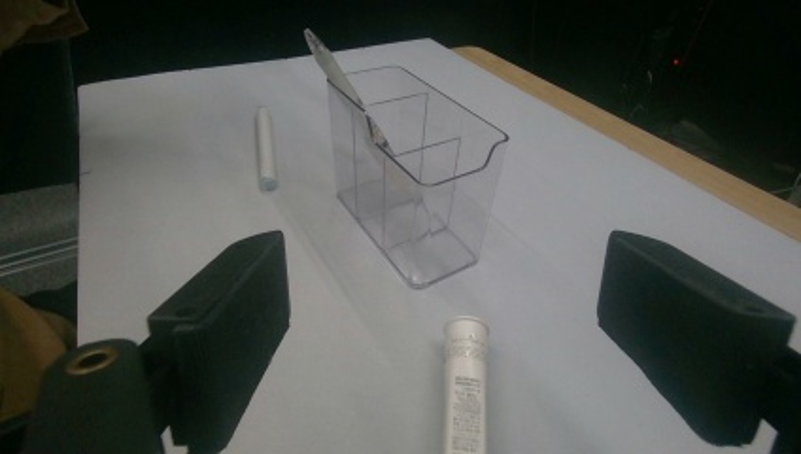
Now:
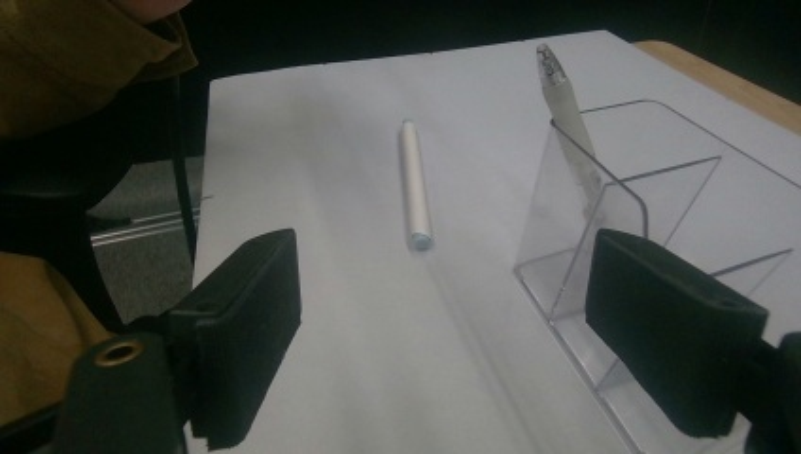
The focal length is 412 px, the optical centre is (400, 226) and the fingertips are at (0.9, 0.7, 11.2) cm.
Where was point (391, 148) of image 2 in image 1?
[249, 126]
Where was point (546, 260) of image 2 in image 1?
[360, 187]
